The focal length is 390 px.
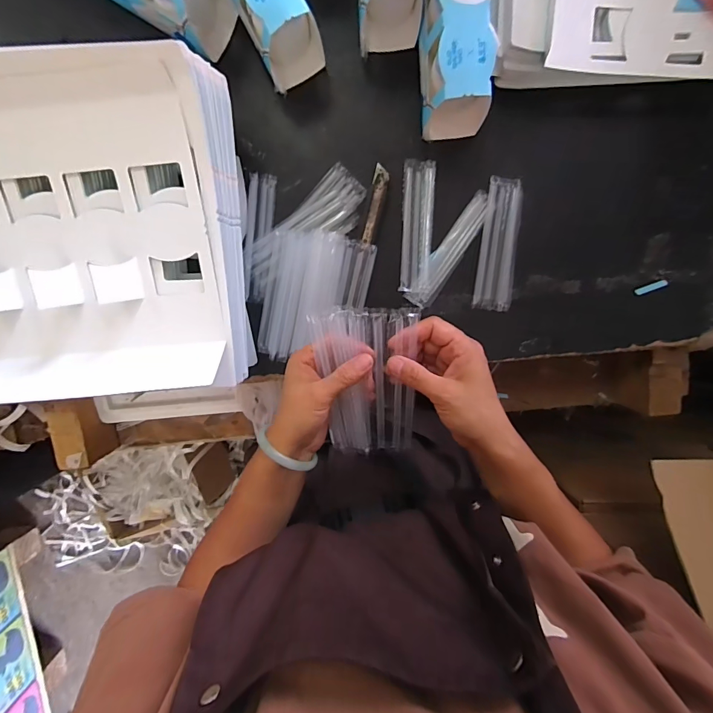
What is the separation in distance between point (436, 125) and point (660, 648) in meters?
0.50

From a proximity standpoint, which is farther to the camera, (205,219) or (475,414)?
(205,219)

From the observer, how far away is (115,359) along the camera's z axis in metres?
0.42

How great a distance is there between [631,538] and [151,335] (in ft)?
2.04

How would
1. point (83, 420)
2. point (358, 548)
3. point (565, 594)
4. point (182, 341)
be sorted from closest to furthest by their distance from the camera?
point (565, 594), point (358, 548), point (182, 341), point (83, 420)

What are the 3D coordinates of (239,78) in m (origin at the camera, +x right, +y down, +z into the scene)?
(-0.141, -0.336, 0.467)

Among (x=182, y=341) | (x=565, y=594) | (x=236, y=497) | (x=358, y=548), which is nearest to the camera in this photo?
(x=565, y=594)

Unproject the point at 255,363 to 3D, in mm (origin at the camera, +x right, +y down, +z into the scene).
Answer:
(-134, 9, 515)

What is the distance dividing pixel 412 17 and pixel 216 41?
0.749 feet

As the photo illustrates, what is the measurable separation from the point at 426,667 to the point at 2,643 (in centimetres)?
172.2

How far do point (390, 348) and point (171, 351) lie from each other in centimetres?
23.8

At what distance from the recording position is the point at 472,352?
0.32 meters

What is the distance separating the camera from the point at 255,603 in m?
0.27

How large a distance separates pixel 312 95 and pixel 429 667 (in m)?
0.56

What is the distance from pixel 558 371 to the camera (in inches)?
25.03

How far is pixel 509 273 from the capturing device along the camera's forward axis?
48.5 centimetres

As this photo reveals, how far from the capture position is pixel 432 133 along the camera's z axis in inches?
17.96

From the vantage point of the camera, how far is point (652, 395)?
55.6cm

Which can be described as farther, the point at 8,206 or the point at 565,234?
the point at 565,234

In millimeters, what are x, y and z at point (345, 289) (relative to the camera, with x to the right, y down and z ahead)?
(-13, -83, 482)

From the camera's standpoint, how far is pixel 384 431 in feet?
1.27

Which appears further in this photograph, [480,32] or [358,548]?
[480,32]

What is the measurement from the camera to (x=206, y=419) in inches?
26.39
